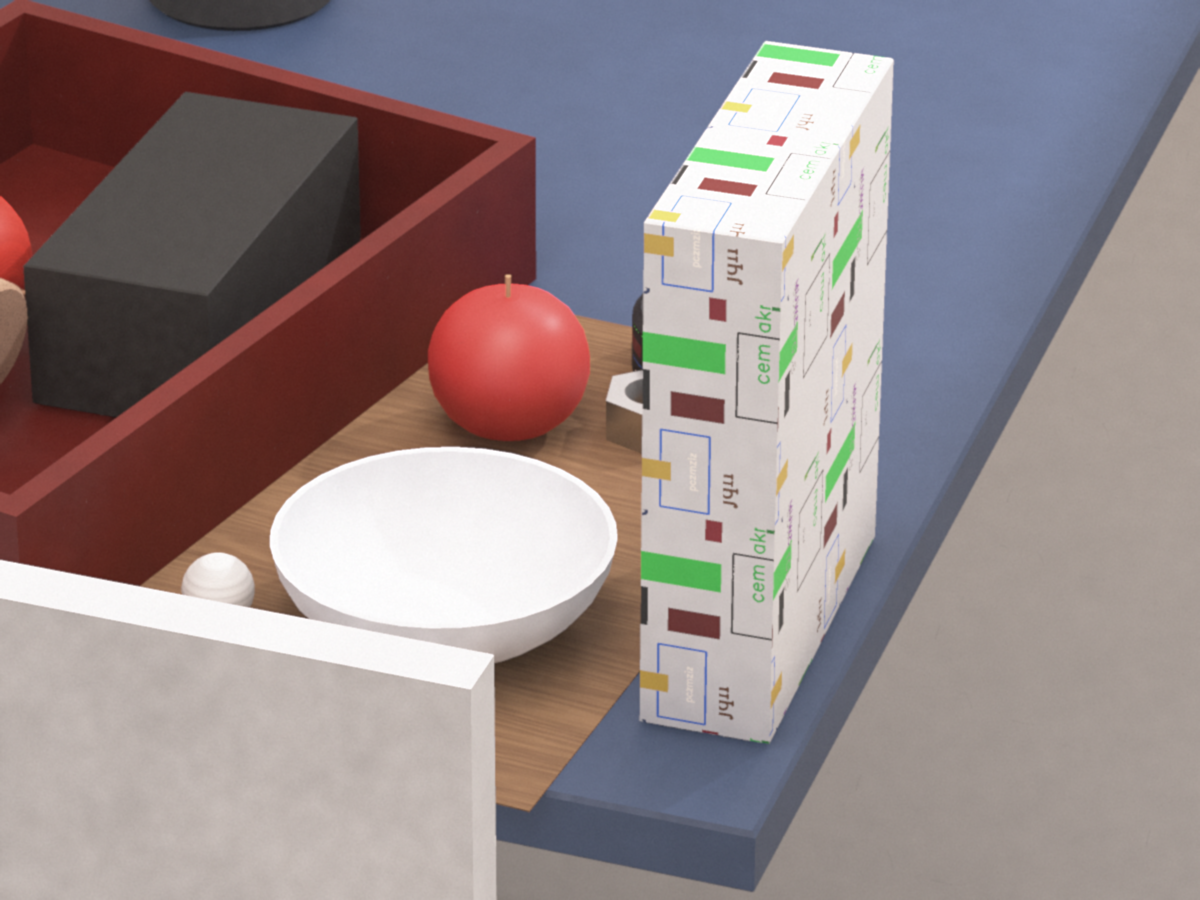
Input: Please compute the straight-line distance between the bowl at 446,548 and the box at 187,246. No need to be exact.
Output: Approximately 0.2 metres.
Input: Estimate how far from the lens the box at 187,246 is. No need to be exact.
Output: Approximately 2.0 metres.
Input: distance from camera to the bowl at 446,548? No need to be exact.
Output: Approximately 2.0 metres.
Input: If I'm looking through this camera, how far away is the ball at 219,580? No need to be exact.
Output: Approximately 1.9 metres.
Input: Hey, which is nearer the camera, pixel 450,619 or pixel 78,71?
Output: Pixel 450,619.
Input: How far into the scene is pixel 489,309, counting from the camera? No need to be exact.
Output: Approximately 2.0 metres.
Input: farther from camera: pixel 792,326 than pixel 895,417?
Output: No.
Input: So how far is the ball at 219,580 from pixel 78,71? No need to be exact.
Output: Approximately 0.4 metres.
